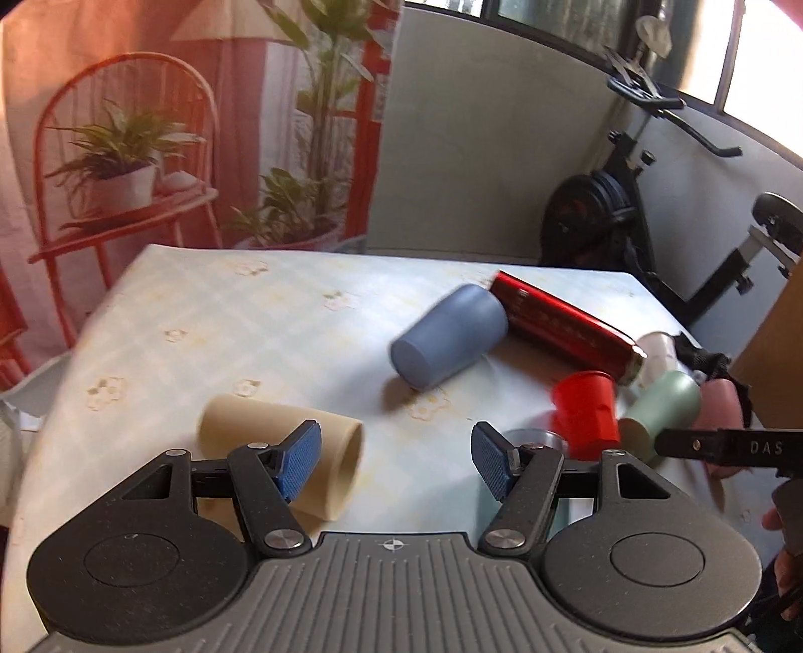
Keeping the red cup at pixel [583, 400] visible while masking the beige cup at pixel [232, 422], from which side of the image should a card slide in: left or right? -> left
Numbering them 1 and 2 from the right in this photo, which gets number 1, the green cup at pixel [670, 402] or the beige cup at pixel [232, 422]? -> the green cup
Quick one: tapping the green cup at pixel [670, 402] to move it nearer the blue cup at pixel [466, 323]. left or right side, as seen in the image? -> right
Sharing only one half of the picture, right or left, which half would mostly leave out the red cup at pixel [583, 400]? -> left
